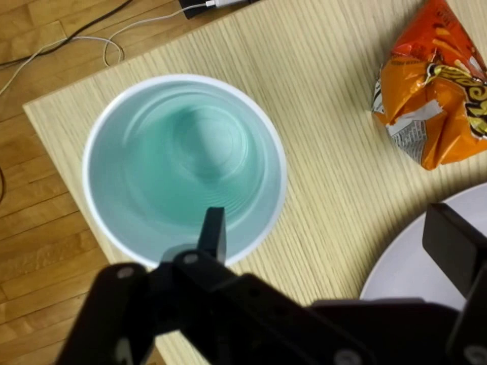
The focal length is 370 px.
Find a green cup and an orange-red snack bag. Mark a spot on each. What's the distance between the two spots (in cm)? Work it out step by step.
Green cup: at (183, 156), depth ≈ 27.4 cm
Orange-red snack bag: at (440, 109), depth ≈ 23.6 cm
Gap in the image plane ≈ 17.2 cm
Depth gap = 27.4 - 23.6 = 3.8 cm
Total distance = √(gap in the image plane² + depth gap²) = √(17.2² + 3.8²) = 17.6 cm
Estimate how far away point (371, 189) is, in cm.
29.9
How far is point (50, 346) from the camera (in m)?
1.099
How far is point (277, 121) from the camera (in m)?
0.285
